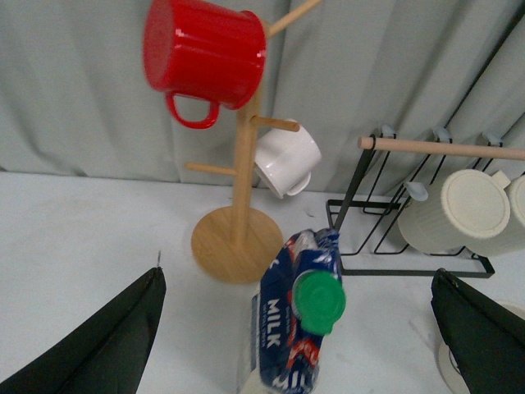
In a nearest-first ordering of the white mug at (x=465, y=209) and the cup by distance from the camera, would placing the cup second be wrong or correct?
wrong

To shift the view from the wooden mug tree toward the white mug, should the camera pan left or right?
right

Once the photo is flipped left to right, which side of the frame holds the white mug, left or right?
left

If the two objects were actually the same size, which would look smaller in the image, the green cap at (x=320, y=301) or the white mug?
the white mug

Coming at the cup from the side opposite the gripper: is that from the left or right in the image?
left

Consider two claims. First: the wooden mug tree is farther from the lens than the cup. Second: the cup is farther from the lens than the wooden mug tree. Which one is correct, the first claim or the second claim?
the first claim

